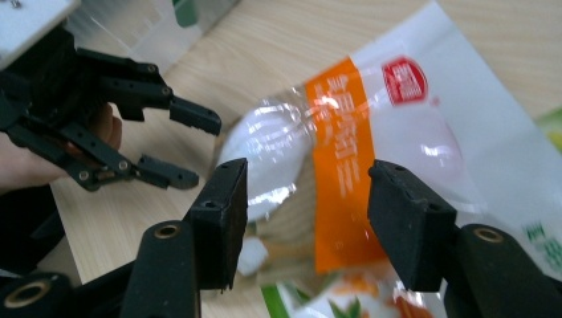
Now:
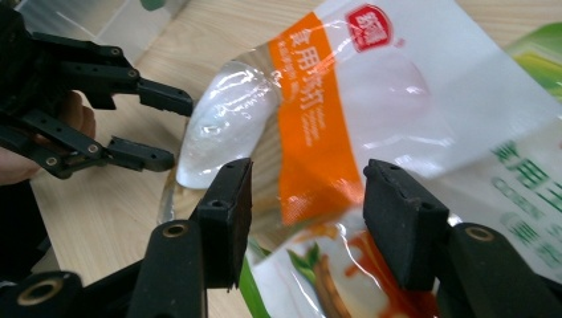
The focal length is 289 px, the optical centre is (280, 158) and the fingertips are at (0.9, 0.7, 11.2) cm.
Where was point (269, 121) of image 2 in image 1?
[304, 165]
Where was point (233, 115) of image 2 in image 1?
[267, 152]
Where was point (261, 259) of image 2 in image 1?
[301, 304]
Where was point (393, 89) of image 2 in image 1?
[427, 149]
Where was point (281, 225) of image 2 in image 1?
[317, 273]
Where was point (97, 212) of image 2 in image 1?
[120, 224]
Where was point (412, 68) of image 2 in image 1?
[447, 129]
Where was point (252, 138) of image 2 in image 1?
[287, 179]
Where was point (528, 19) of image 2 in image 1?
[552, 93]
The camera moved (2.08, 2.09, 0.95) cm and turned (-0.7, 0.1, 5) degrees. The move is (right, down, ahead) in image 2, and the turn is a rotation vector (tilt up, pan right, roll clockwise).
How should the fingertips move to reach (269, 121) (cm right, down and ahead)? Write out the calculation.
Match in image 1: (304, 165)
Lens distortion: small
With the camera's turn undone = (304, 165) rotated by (0.7, -0.1, -5) degrees = (304, 159)
Disparity in y = 159 - 121 = 38 px
Pixels from centre = 159 - 158 = 1 px
Depth = (focal length · move down - pixels from centre · move ahead) / disparity = (289 · 2.09 - 1 · 0.95) / 38 = (604.01 - 0.95) / 38 = 603.06 / 38 = 15.9 cm
Right of the camera = (x - centre x) · depth / focal length = (269 - 280) · 15.9 / 289 = -0.6 cm
Down from the camera = (y - centre y) · depth / focal length = (121 - 158) · 15.9 / 289 = -2.0 cm
Offset = (right, down, depth) - fingertips = (-0.6, -2.0, 15.9) - (0.9, 0.7, 11.2) = (-1.5, -2.7, 4.7) cm
Between the fingers? no
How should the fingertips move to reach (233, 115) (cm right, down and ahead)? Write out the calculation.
Match in image 1: (267, 152)
Lens distortion: small
With the camera's turn undone = (267, 152) rotated by (0.7, -0.1, -5) degrees = (266, 150)
Disparity in y = 150 - 115 = 35 px
Pixels from centre = 150 - 158 = -8 px
Depth = (focal length · move down - pixels from centre · move ahead) / disparity = (289 · 2.09 - (-8) · 0.95) / 35 = (604.01 - (-7.6)) / 35 = 611.61 / 35 = 17.5 cm
Right of the camera = (x - centre x) · depth / focal length = (233 - 280) · 17.5 / 289 = -2.8 cm
Down from the camera = (y - centre y) · depth / focal length = (115 - 158) · 17.5 / 289 = -2.6 cm
Offset = (right, down, depth) - fingertips = (-2.8, -2.6, 17.5) - (0.9, 0.7, 11.2) = (-3.7, -3.3, 6.3) cm
Between the fingers? no
